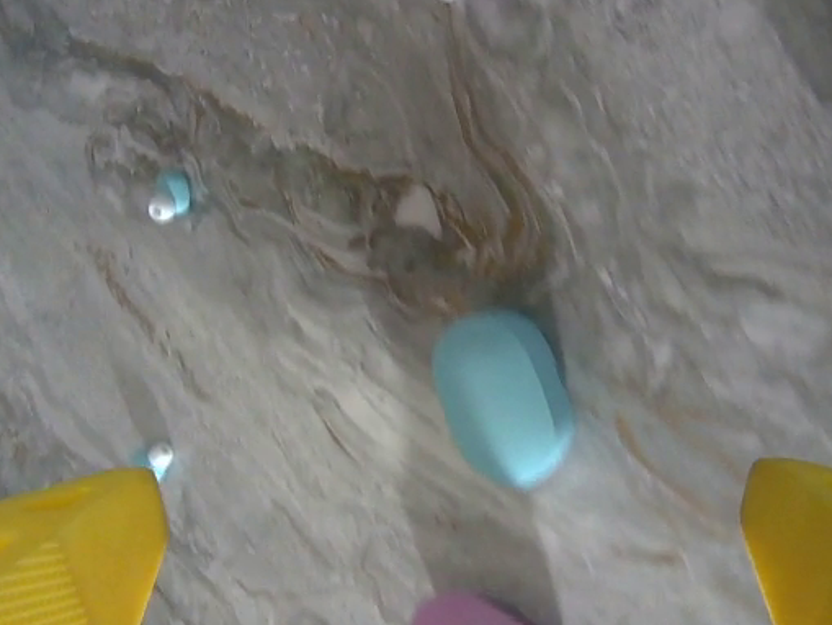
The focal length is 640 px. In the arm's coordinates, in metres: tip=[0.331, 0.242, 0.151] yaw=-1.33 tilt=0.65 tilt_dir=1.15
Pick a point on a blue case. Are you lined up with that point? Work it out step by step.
Blue case: at (502, 396)
Spot straight below the gripper: (663, 335)
Gap right in the image ≈ -0.046 m
Gap up in the image ≈ -0.021 m
Image right, in the arm's axes = (cos(yaw), sin(yaw)) = (cos(-1.33), sin(-1.33)) = (0.238, -0.971)
Image up, in the arm's axes = (-sin(yaw), cos(yaw)) = (0.971, 0.238)
Move = gap right × image right + gap up × image up = -0.046 × (0.238, -0.971) + (-0.021) × (0.971, 0.238) = (-0.031, 0.040) m
Goal = tip + move = (0.331, 0.242) + (-0.031, 0.040) = (0.300, 0.282) m
Length of the move = √((-0.031)² + 0.040²) = 0.051 m
Lined up (within 0.02 m)? 0.051 ≥ 0.02, so no
